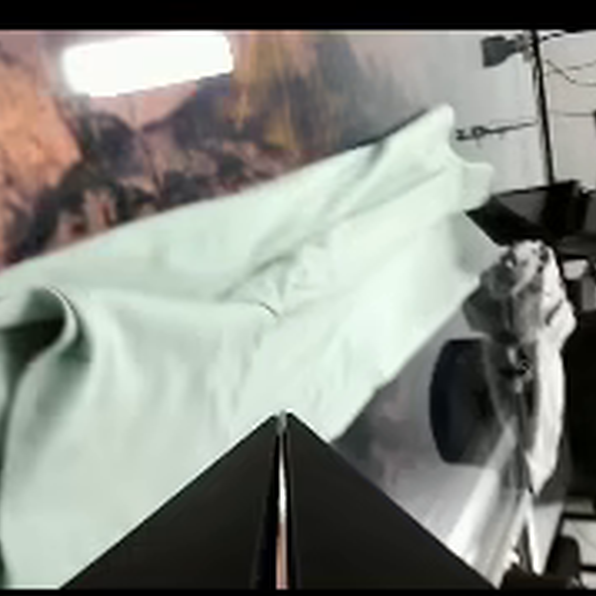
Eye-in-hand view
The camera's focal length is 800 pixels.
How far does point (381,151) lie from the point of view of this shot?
roughly 65.6 centimeters
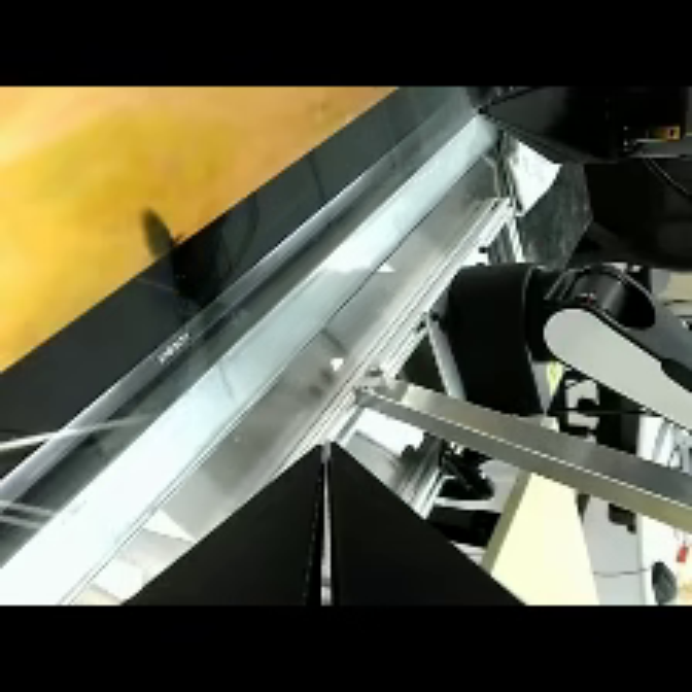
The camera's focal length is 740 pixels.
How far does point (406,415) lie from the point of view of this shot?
roughly 51.3 centimeters
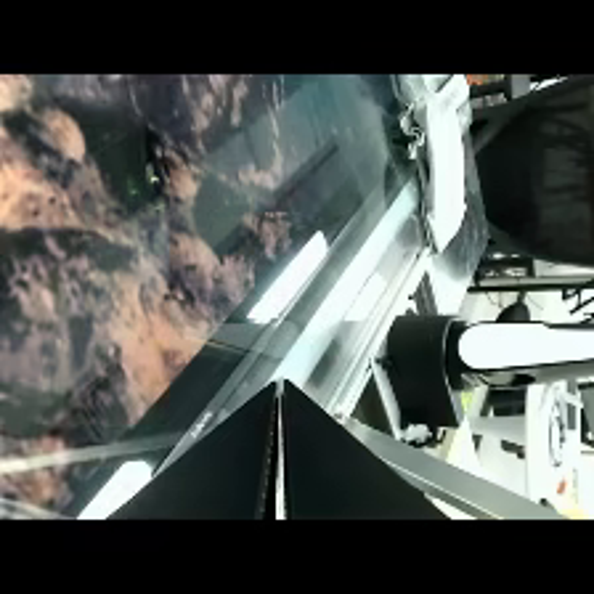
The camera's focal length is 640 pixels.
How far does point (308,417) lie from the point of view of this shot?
roughly 14.4 centimeters
